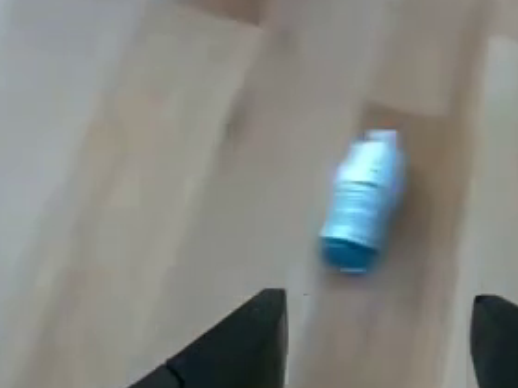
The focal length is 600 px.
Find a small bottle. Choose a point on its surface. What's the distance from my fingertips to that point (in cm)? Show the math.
Where the fingertips would meet: at (392, 324), depth ≈ 11.0 cm
Small bottle: at (367, 185), depth ≈ 19.1 cm
Forward = object depth - fingertip depth = 19.1 - 11.0 = 8.1 cm
Right of the fingertips ≈ 0.0 cm
Down from the fingertips ≈ -3.0 cm
Straight-line distance = sqrt(forward^2 + right^2 + down^2) = sqrt(8.1^2 + 0.0^2 + (-3.0)^2) = 8.6 cm
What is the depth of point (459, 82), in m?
0.232
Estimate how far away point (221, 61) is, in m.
0.218
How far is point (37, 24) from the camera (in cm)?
21.2
